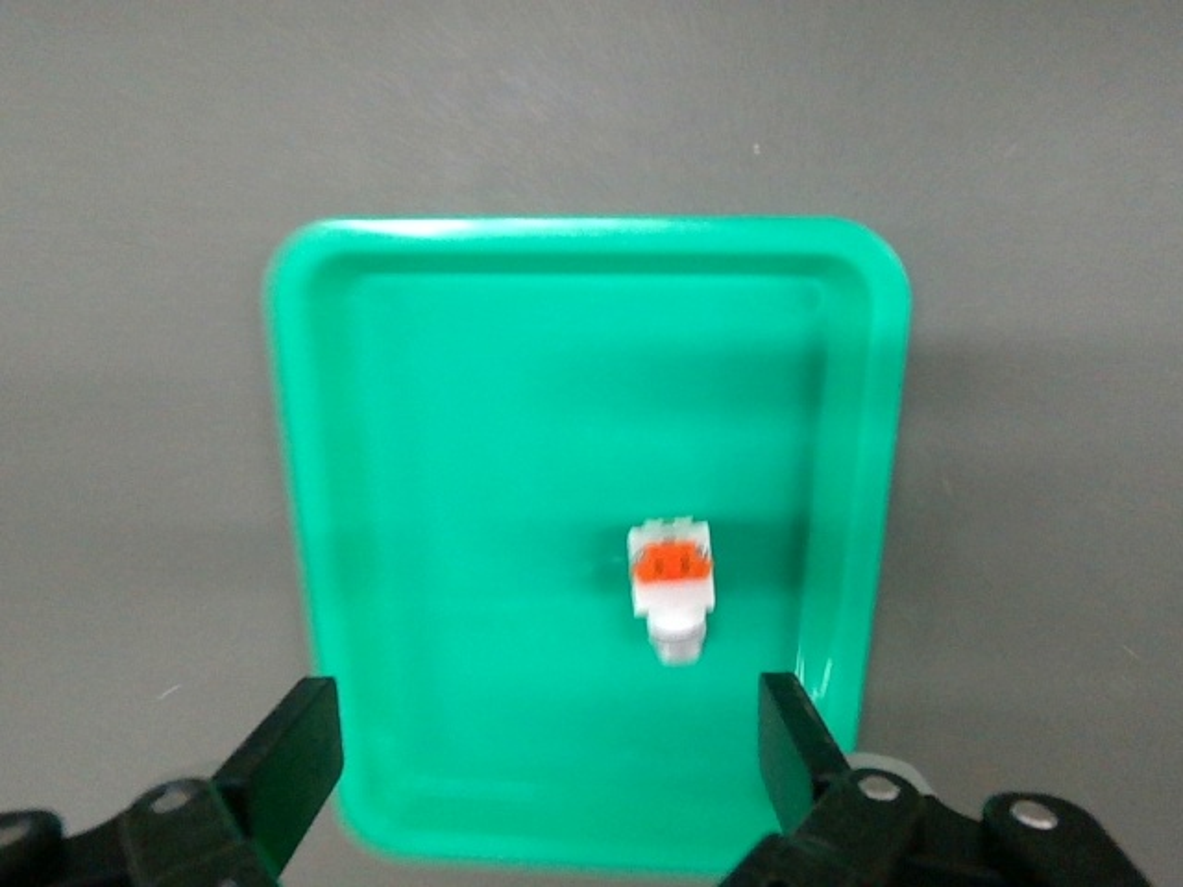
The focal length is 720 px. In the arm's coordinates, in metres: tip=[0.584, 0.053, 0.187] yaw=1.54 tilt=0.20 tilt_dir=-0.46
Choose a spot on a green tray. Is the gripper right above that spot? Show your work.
Green tray: at (511, 388)
Going straight down, the gripper lands at: (606, 480)
Error right in the image ≈ -0.043 m
Error up in the image ≈ 0.045 m
Image right, in the arm's axes = (cos(yaw), sin(yaw)) = (cos(1.54), sin(1.54)) = (0.031, 1.000)
Image up, in the arm's axes = (-sin(yaw), cos(yaw)) = (-1.000, 0.031)
Move = error right · image right + error up · image up = -0.043 · (0.031, 1.000) + 0.045 · (-1.000, 0.031) = (-0.046, -0.042) m
Target = tip + move = (0.584, 0.053) + (-0.046, -0.042) = (0.538, 0.011) m
Length of the move = √((-0.046)² + (-0.042)²) = 0.062 m
Lined up (within 0.02 m)? 0.062 ≥ 0.02, so no
